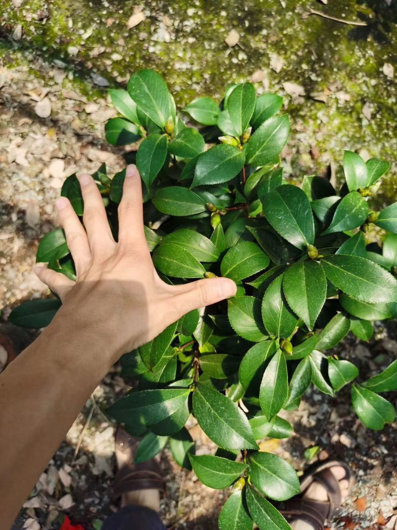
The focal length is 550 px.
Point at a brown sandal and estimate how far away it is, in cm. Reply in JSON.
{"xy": [133, 470], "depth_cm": 97.8}
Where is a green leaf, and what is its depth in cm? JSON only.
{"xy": [148, 405], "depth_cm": 65.9}
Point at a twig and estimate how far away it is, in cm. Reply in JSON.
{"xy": [336, 20], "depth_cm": 108.8}
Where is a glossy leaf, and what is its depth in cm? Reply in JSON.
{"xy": [305, 290], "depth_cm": 58.9}
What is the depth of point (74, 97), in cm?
106.1
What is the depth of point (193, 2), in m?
1.069
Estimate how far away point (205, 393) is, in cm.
66.1
